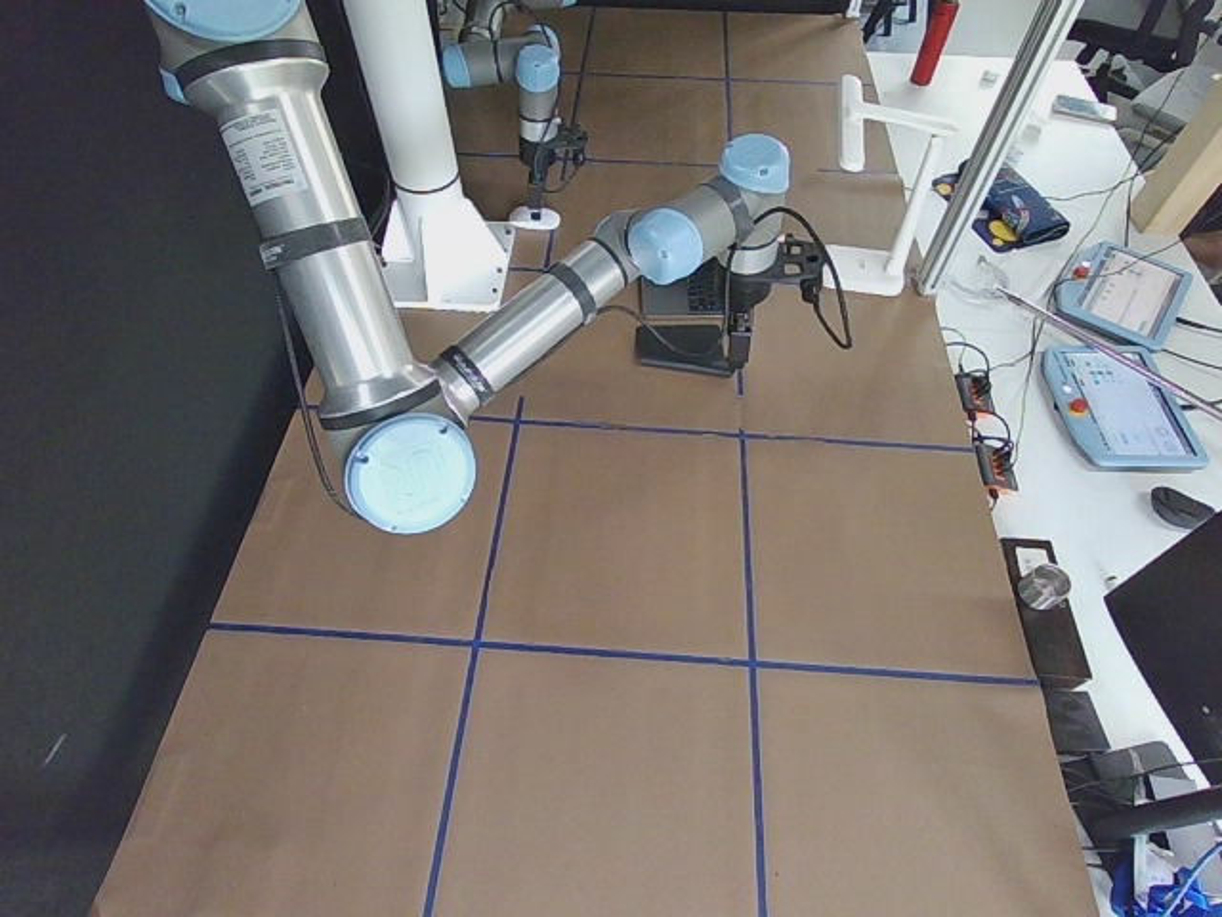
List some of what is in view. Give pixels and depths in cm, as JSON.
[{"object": "red cylinder bottle", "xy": [938, 31], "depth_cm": 200.9}, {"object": "small metal cup", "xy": [1045, 585], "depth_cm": 108.2}, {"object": "metal reacher grabber stick", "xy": [988, 279], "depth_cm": 161.8}, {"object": "aluminium frame post", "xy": [1045, 31], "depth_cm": 102.1}, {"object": "black mouse on desk", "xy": [1179, 509], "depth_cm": 124.9}, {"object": "blue space pattern pouch", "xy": [1012, 214], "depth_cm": 171.5}]
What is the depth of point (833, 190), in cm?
164.0
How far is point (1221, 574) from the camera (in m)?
0.82
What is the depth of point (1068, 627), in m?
1.08
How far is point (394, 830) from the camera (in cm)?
88.8
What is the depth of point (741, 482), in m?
1.18
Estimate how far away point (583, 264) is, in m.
0.84
